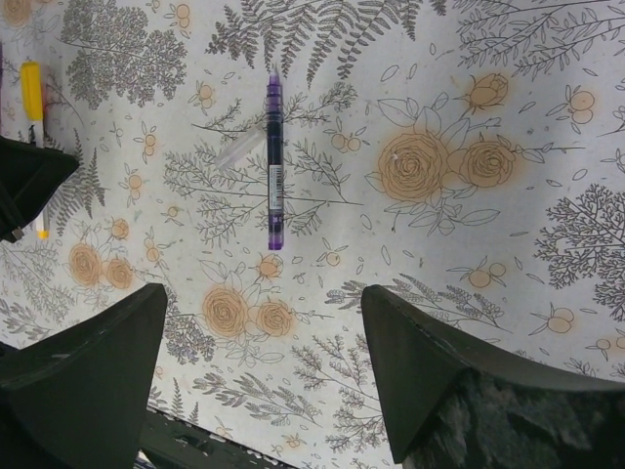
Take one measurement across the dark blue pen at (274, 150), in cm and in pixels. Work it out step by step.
Physical span ≈ 11.9 cm
Edge pixels: (273, 72), (276, 249)
Span in pixels = √((276 − 273)² + (249 − 72)²) = 177 px
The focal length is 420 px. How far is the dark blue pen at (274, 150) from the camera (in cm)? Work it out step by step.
Depth = focal length × physical span ÷ span in pixels = 420 × 11.9 ÷ 177 = 28.2 cm
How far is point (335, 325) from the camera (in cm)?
29.1
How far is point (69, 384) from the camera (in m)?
0.08
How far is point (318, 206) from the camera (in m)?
0.28
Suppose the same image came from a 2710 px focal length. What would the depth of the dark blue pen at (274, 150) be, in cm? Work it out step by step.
Depth = focal length × physical span ÷ span in pixels = 2710 × 11.9 ÷ 177 = 182.2 cm
